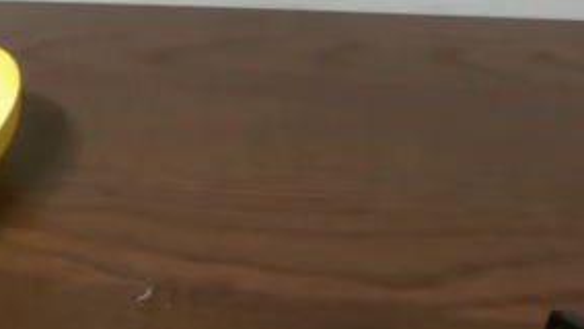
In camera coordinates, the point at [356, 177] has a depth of 0.40 meters.
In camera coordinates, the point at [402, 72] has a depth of 0.51 meters.
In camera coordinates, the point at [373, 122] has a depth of 0.45 meters.
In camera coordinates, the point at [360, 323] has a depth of 0.31 meters.
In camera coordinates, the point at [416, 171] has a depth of 0.41 meters.
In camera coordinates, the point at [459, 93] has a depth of 0.49 meters.
